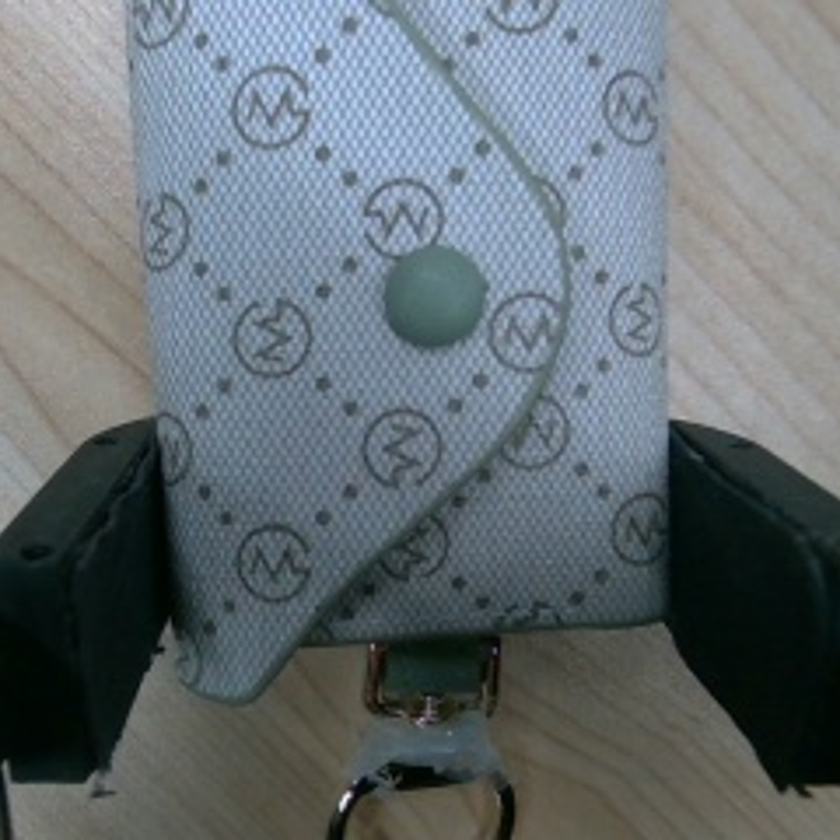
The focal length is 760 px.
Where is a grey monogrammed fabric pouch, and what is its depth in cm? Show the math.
Pixel: (418, 484)
Edge pixels: (159, 350), (663, 350)
Apparent size = 663 − 159 = 504 px
True size ≈ 5.0 cm
Distance = focal length × true size / apparent size = 760 × 5.0 / 504 = 7.5 cm
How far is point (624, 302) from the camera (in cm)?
7.5
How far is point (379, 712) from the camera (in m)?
0.094
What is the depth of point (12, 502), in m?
0.107
